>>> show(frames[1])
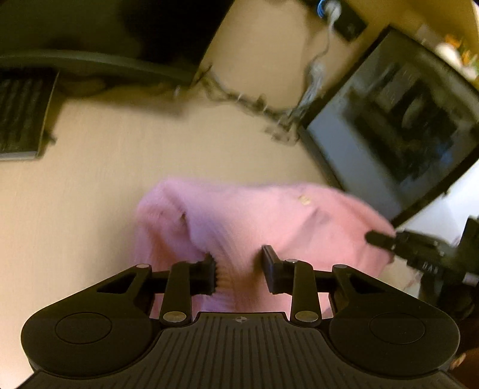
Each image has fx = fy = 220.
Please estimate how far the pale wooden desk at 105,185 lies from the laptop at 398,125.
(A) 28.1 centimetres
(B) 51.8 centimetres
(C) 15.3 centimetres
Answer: B
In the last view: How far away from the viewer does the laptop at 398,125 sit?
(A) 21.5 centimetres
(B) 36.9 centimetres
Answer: B
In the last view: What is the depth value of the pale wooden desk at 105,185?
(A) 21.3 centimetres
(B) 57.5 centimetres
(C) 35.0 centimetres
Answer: A
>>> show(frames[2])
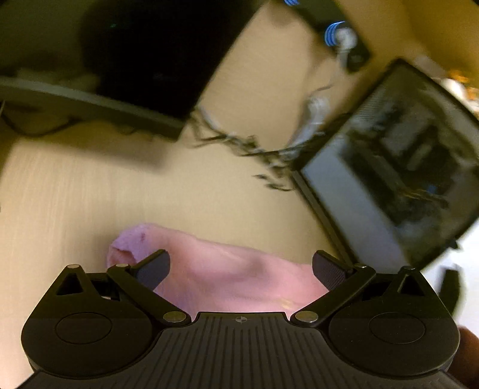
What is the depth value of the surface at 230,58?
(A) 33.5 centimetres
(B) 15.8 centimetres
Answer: A
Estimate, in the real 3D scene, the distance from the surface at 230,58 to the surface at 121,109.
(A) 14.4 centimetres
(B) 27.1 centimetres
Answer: B
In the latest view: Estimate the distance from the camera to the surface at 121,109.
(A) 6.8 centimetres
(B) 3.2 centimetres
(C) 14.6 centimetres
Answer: C
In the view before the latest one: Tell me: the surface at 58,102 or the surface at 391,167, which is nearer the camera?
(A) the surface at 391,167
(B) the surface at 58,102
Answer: B
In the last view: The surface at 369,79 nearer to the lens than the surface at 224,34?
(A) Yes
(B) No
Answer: B
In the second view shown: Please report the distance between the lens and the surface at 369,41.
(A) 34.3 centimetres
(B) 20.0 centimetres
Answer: A
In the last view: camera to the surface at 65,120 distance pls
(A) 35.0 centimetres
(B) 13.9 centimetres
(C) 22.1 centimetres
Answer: C
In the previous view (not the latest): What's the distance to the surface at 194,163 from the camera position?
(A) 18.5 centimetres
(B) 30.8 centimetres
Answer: B
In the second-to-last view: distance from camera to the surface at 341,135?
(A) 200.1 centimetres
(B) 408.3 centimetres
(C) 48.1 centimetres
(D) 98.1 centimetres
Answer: C
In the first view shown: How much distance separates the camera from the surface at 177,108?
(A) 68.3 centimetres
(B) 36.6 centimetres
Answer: B
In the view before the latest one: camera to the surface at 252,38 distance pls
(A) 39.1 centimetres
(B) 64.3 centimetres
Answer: A
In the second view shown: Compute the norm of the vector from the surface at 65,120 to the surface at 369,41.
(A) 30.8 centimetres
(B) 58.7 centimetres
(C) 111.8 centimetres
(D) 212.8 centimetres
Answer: B
